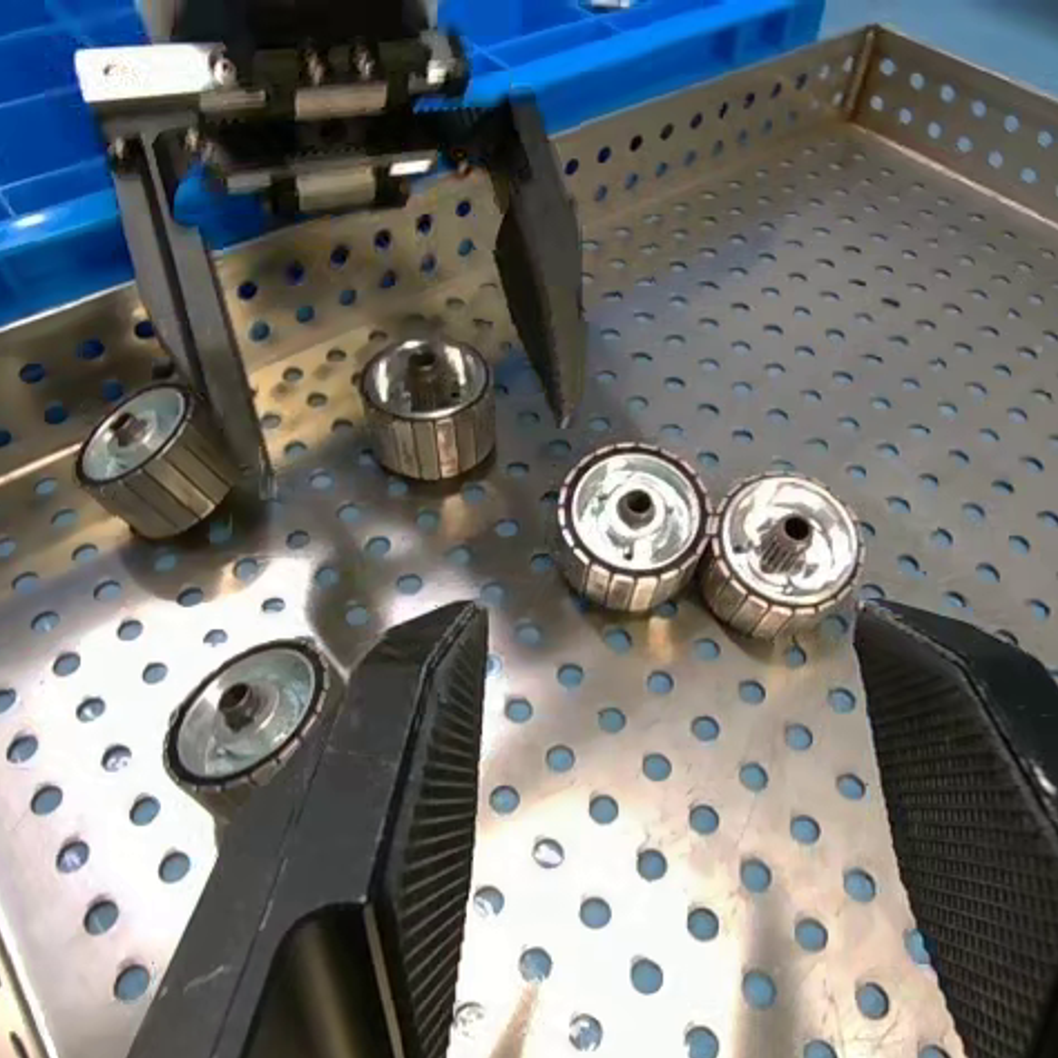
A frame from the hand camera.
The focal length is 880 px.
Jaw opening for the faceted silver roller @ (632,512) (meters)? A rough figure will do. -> 0.04 meters
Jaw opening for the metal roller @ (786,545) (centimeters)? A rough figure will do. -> 4 centimeters
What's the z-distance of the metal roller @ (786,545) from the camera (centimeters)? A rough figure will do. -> 21 centimeters
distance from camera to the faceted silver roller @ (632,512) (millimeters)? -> 216 millimeters
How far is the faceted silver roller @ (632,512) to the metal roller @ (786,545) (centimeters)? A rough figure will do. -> 4 centimeters
